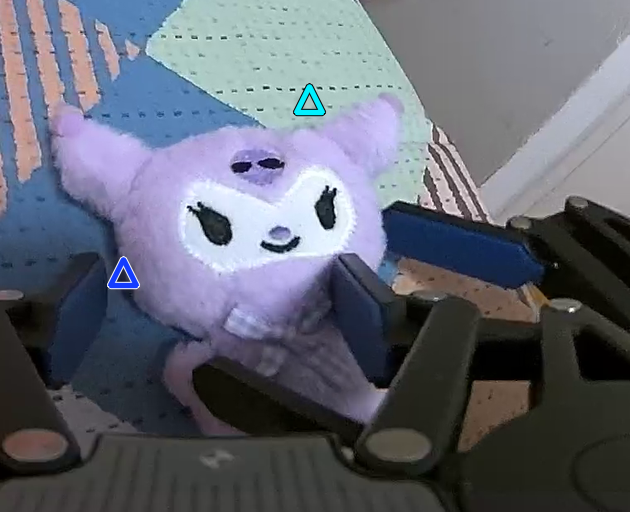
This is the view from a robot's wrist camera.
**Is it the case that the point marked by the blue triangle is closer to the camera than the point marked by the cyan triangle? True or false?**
true

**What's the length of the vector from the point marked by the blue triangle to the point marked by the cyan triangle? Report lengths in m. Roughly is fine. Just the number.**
0.11

